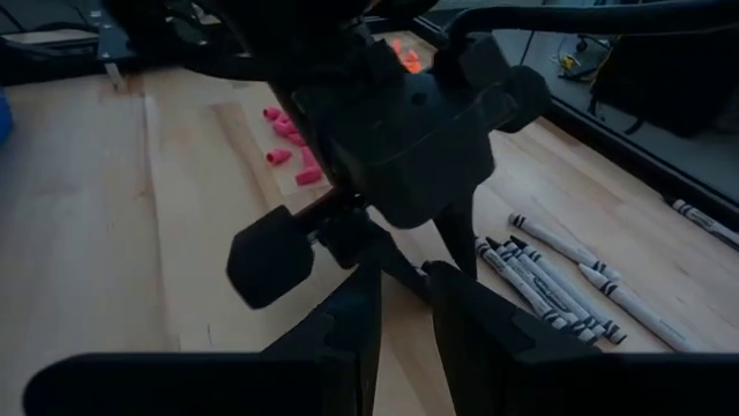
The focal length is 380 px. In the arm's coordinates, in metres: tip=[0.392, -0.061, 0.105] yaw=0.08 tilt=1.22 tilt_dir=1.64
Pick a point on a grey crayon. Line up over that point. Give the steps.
Grey crayon: pixel (573, 252)
Going straight down, the gripper lands: below the image
Gap right in the image ≈ 0.129 m
Gap up in the image ≈ 0.106 m
Image right, in the arm's axes = (cos(yaw), sin(yaw)) = (cos(0.08), sin(0.08)) = (0.997, 0.080)
Image up, in the arm's axes = (-sin(yaw), cos(yaw)) = (-0.080, 0.997)
Move = gap right × image right + gap up × image up = 0.129 × (0.997, 0.080) + 0.106 × (-0.080, 0.997) = (0.120, 0.116) m
New position = tip + move = (0.392, -0.061) + (0.120, 0.116) = (0.512, 0.055) m
Distance to move = √(0.120² + 0.116²) = 0.167 m
Lined up already (within 0.02 m)? 0.167 ≥ 0.02, so no
